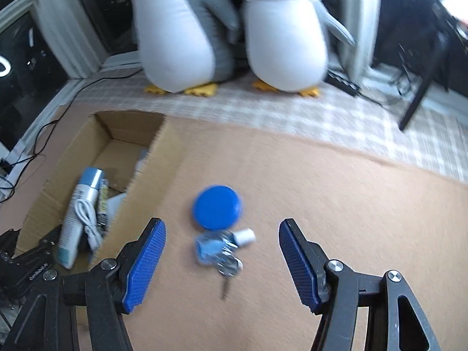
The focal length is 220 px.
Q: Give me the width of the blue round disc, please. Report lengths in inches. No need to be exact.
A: 2 inches
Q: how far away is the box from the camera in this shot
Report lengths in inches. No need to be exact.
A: 9 inches
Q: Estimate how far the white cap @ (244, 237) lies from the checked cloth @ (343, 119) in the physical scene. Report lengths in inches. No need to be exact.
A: 8 inches
